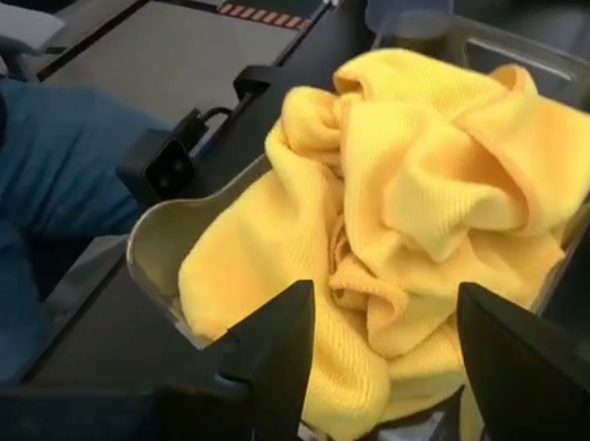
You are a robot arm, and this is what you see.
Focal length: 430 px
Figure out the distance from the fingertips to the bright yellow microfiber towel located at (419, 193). I estimate 6.6 centimeters.
